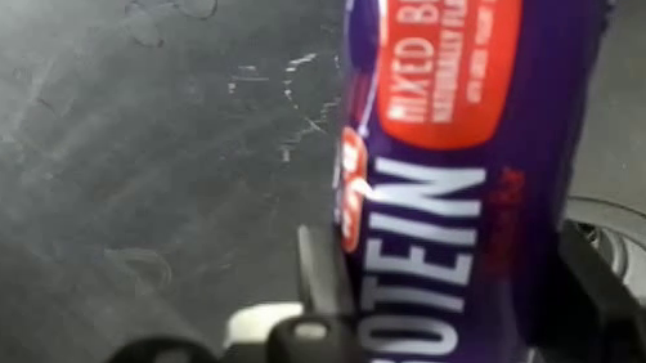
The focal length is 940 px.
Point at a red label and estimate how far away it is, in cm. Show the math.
Pixel: (449, 19)
Opposite edges: (381, 16), (517, 27)
Apparent size = √((517 - 381)² + (27 - 16)²) = 136 px
Real size ≈ 1.8 cm
Distance = focal length · real size / apparent size = 940 · 1.8 / 136 = 12.4 cm
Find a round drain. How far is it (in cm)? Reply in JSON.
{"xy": [645, 251], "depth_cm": 35.3}
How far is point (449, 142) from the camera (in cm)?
13.3
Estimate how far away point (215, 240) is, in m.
0.378
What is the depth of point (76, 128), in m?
0.358
